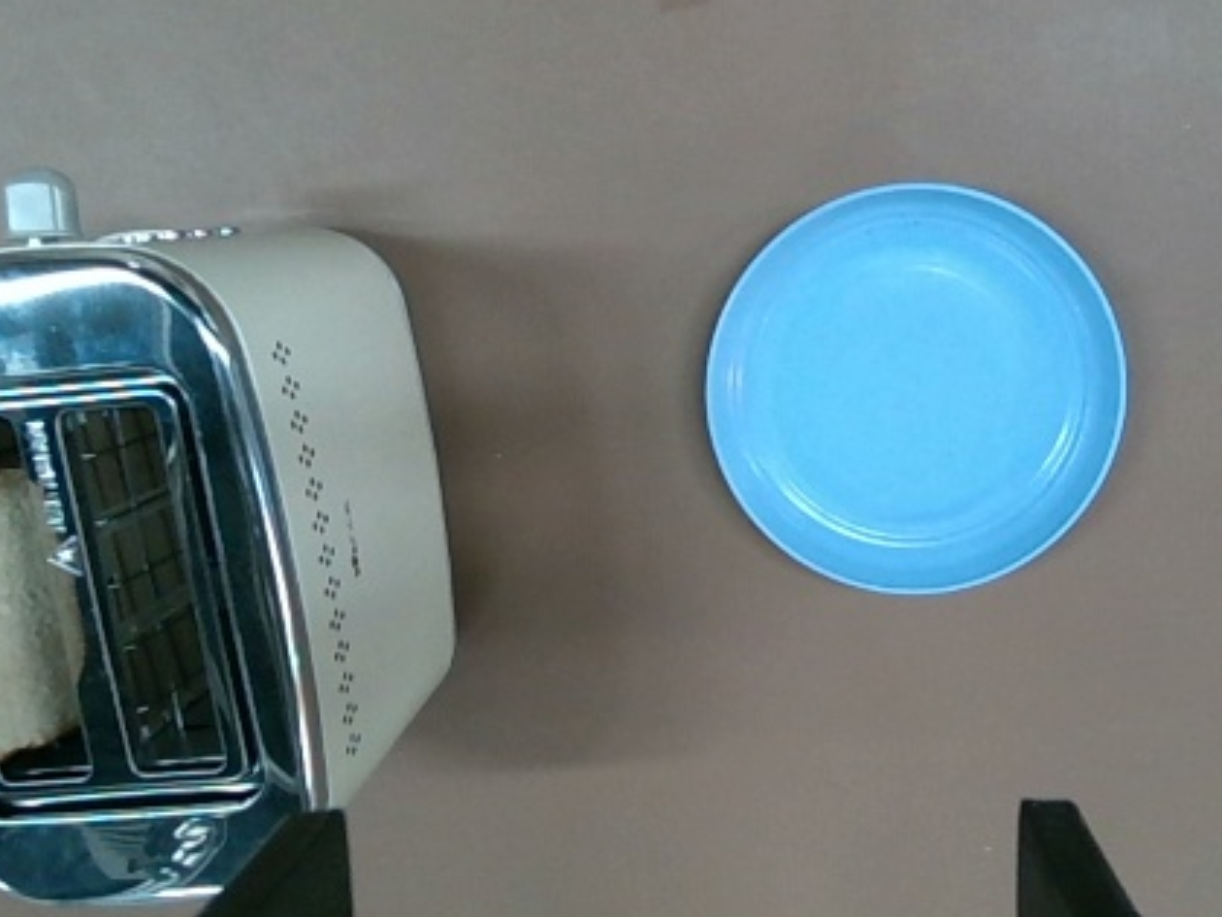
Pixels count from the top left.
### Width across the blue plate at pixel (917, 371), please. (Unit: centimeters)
The estimated width of the blue plate at pixel (917, 371) is 19.7 cm.

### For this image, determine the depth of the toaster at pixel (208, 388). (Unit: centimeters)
Looking through the camera, the toaster at pixel (208, 388) is about 38.6 cm away.

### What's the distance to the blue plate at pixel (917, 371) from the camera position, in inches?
The blue plate at pixel (917, 371) is at a depth of 21.5 in.

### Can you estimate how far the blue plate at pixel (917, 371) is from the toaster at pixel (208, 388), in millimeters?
The Euclidean distance from the toaster at pixel (208, 388) to the blue plate at pixel (917, 371) measures 310 mm.

